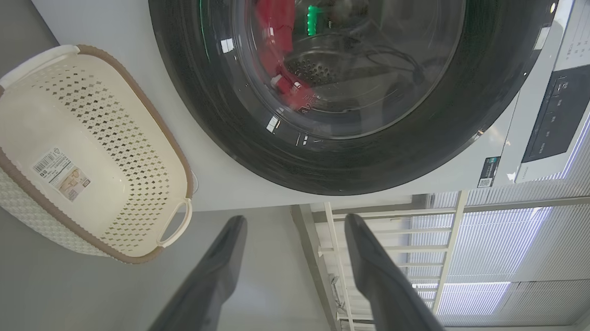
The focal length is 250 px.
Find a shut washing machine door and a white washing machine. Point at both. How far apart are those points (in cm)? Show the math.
Shut washing machine door: at (252, 128), depth: about 41.5 cm
White washing machine: at (92, 19), depth: about 36.5 cm
Gap across the image: about 28.7 cm
Depth gap = 41.5 - 36.5 = 5.0 cm
Distance = sqrt(gap across the image^2 + depth gap^2) = sqrt(28.7^2 + 5.0^2) = 29.1 cm
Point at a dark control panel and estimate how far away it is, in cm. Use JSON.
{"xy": [560, 119], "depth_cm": 37.4}
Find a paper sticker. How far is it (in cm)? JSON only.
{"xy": [60, 173], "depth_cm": 40.9}
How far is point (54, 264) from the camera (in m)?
0.394
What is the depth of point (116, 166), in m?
0.505
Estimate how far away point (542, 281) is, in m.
2.086
